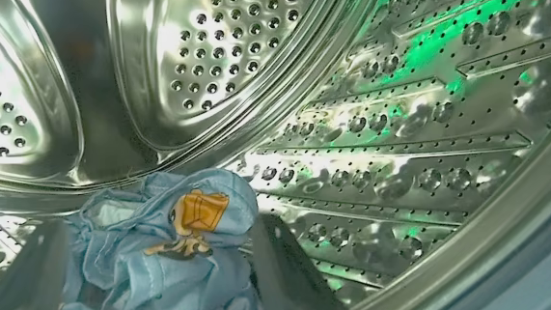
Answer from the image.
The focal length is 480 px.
Operator: From where the camera stands, is point x=548, y=200 or point x=131, y=146 closer?
Robot: Point x=548, y=200
Operator: If I'm looking through this camera, how far away is point x=323, y=150? (Unit: millimeters)
Robot: 362 mm
Operator: Determine whether point x=89, y=22 is positioned farther from the camera than point x=348, y=85. Write 1 for yes and 0 for no.
Robot: 0
Operator: Point x=108, y=36 — depth? (Unit: millimeters)
Robot: 336 mm
Operator: Tell me how far into the scene point x=334, y=228 sits, measured from the camera. (Unit: millimeters)
Robot: 316 mm
